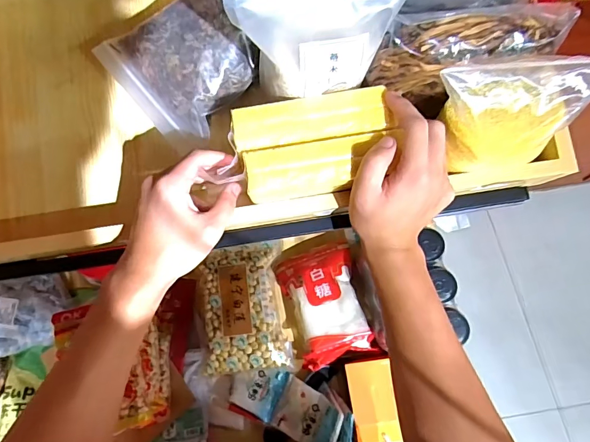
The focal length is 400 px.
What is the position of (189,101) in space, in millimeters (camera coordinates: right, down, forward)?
(-104, -117, 392)

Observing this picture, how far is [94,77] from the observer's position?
453 millimetres

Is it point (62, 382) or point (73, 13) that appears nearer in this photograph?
point (62, 382)

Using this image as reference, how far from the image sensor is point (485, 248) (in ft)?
4.488

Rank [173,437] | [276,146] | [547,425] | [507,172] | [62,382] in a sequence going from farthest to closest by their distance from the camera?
[547,425] → [173,437] → [507,172] → [276,146] → [62,382]

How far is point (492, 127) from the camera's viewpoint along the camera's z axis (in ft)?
1.133

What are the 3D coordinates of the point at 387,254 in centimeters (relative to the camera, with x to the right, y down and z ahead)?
(8.4, 3.1, 37.4)

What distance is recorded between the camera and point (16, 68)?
0.446 metres

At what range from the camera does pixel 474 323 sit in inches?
53.96

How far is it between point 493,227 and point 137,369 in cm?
119.1

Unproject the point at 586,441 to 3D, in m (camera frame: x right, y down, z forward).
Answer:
(0.806, 0.613, 1.164)

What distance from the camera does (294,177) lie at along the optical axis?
0.359m

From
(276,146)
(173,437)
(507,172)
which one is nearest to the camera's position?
(276,146)

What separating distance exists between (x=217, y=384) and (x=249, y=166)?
525 millimetres

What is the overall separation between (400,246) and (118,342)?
257 mm

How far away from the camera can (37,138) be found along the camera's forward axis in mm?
440

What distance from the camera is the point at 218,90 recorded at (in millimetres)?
400

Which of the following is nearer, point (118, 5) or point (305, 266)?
point (118, 5)

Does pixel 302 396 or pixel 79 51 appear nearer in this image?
pixel 79 51

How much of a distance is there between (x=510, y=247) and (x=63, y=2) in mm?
1333

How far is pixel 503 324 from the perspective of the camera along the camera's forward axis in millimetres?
1316

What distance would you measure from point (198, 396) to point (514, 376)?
102.5cm

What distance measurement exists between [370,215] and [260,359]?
35.5 centimetres
